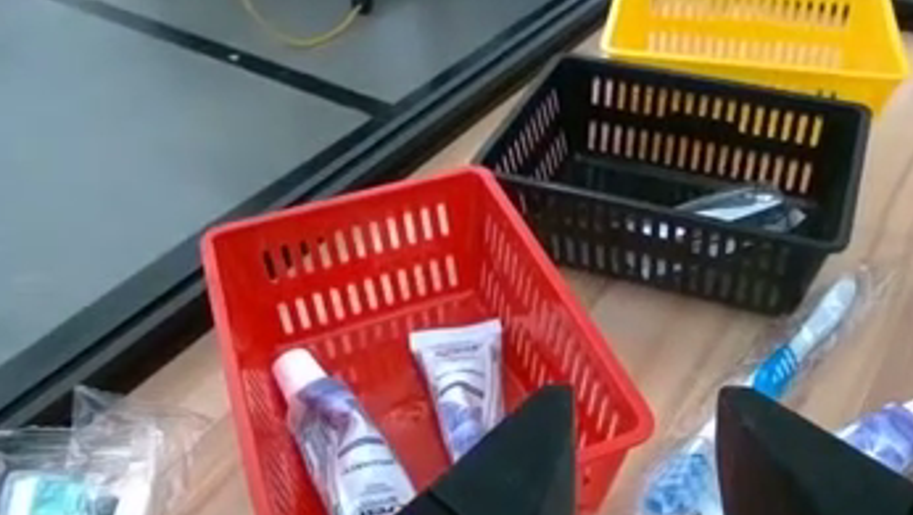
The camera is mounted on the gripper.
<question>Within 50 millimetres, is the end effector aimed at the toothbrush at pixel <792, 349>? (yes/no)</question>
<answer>No.</answer>
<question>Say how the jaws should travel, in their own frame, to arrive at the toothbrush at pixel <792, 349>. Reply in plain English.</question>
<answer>It's 76 millimetres right, 84 millimetres down and 211 millimetres forward in the gripper's frame.</answer>
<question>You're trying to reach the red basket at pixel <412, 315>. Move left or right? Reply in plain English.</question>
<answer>Left, that's it.</answer>
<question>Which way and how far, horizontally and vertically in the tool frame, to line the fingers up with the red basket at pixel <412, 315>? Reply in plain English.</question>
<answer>Aligning the claw with the red basket at pixel <412, 315> in gripper coordinates takes 77 millimetres left and 79 millimetres down.</answer>
